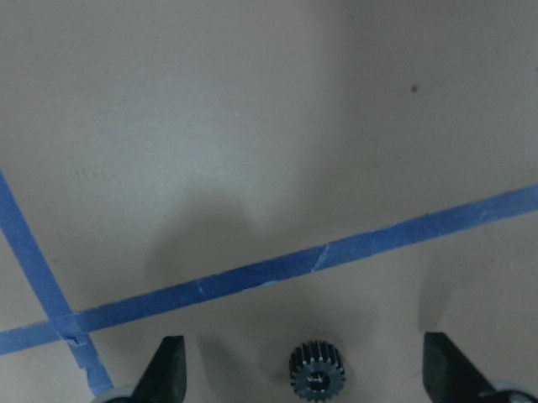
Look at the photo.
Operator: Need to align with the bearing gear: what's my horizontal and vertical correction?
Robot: Adjust 0.5 cm right and 0.6 cm down.
